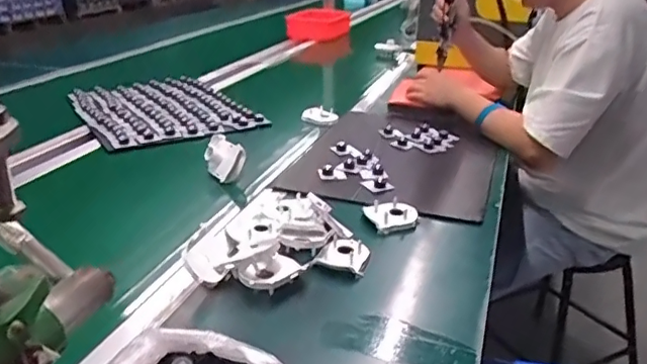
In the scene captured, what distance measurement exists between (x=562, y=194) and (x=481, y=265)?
0.526m

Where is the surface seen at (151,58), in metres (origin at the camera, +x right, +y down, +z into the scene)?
(-0.474, -0.340, 1.573)

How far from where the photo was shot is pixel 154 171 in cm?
106.4

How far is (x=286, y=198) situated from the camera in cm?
90.4

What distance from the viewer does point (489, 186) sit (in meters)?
0.963

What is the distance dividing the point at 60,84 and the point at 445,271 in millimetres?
1210

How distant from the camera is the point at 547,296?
1.627 meters

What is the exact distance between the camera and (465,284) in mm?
756

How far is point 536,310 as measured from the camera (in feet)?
5.422

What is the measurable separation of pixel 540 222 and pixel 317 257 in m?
0.705

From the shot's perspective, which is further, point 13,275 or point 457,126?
point 457,126

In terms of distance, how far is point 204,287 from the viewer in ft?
2.369

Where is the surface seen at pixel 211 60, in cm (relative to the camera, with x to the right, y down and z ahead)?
(-32.4, -35.3, 166.0)

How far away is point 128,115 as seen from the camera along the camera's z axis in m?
1.235

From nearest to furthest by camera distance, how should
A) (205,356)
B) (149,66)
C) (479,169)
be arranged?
1. (205,356)
2. (479,169)
3. (149,66)

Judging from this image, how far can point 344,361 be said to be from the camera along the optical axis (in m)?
0.612

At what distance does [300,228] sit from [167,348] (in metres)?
0.312

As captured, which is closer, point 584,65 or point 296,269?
point 296,269

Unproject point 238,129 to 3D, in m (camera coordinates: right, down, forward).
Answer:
(-0.183, -0.112, 1.226)

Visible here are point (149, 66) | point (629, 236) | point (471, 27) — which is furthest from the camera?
point (149, 66)

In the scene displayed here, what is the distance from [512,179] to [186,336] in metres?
0.972

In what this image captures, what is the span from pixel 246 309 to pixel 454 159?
22.86 inches
